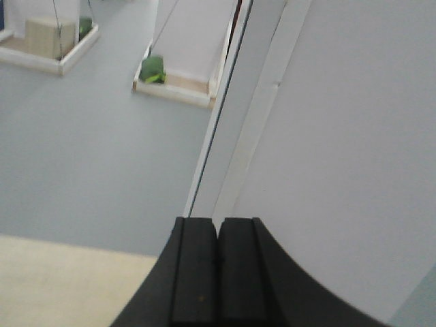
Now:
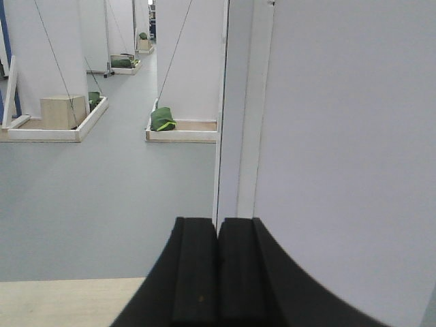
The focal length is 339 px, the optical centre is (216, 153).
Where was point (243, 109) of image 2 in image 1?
[224, 178]
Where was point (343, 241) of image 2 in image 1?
hidden
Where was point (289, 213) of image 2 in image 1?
hidden
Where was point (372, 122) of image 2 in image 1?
[349, 206]
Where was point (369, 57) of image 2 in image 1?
[362, 152]
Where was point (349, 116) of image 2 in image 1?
[329, 198]
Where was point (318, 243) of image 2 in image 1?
hidden
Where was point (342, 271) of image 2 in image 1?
hidden
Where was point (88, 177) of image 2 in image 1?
[66, 119]
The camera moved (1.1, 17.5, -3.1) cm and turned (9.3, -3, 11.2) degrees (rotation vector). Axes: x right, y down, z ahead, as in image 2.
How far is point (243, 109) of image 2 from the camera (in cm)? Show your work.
Same point in image 1: (224, 178)
Lens distortion: small
Corrected for the turn = (224, 178) rotated by (-9.3, 3, -11.2) degrees = (252, 230)
Parallax in y = 230 − 109 = 121 px
Pixels from centre = 230 − 153 = 77 px
Depth = (focal length × move down − pixels from centre × move ahead) / parallax = (339 × 17.5 − 77 × (-3.1)) / 121 = (5932.5 − (-238.7)) / 121 = 6171.2 / 121 = 51.0 cm
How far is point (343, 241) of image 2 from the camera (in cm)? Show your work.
Same point in image 1: hidden, so can't triangulate
Estimated depth ≈ 64.1 cm
